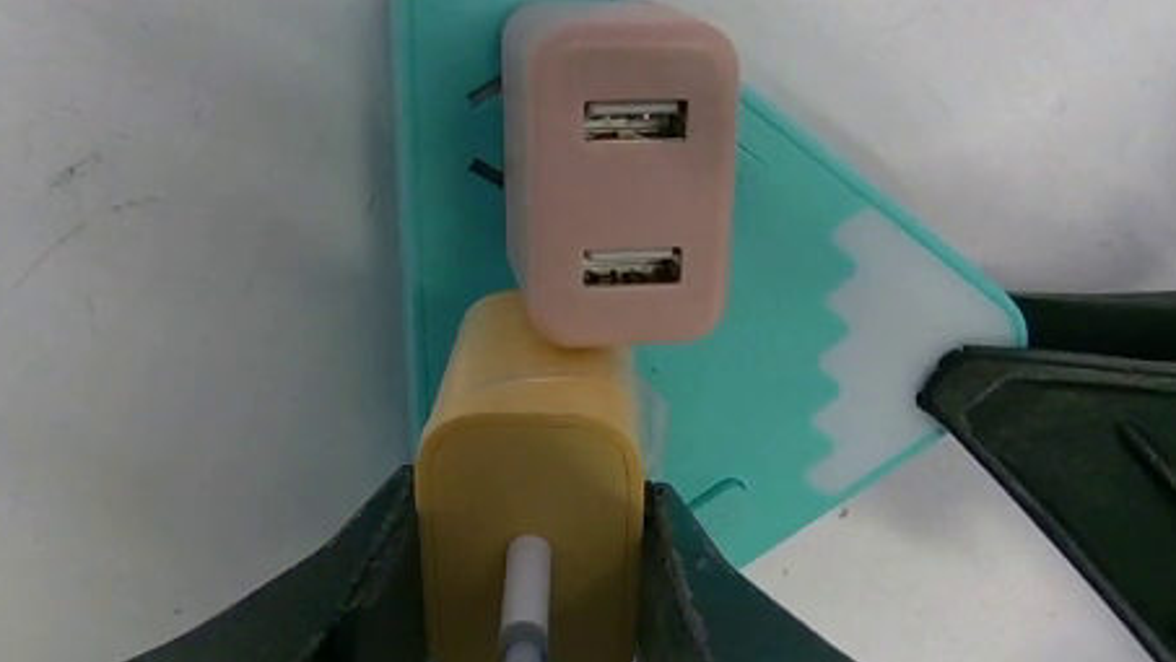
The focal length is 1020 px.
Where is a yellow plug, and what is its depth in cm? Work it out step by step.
Pixel: (528, 450)
Edges: (416, 493), (642, 493)
Size in the image = 642 - 416 = 226 px
Physical size ≈ 2.8 cm
Depth = focal length * physical size / size in the image = 1020 * 2.8 / 226 = 12.6 cm
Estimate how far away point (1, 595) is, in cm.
18.4
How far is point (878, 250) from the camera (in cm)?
17.8
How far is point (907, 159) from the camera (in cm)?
24.7
